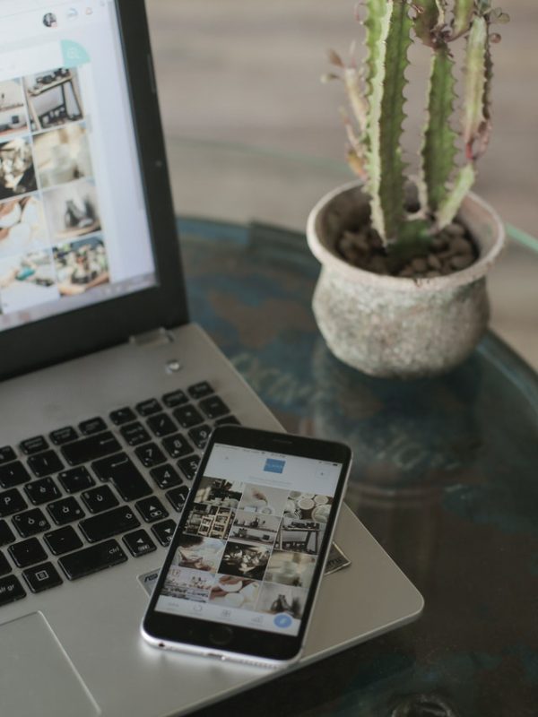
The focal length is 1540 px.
Prompt: Report the depth value at the stone plant pot located at (398, 302).
Response: That's 87.5 cm.

Prompt: Report the depth value at the black keyboard key located at (92, 559).
Response: That's 78.5 cm.

Prompt: Report the depth value at the white smartphone located at (249, 548).
Response: That's 78.1 cm.

Prompt: Report the depth value at the point at (432, 471).
Response: That's 88.8 cm.

Prompt: Report the depth value at the point at (304, 531).
Response: That's 78.8 cm.

Prompt: Report the depth value at the point at (66, 454).
Response: That's 84.1 cm.

Prompt: Distance from the white smartphone located at (249, 548) to the stone plant pot located at (398, 302)?
Response: It's about 18.0 cm.

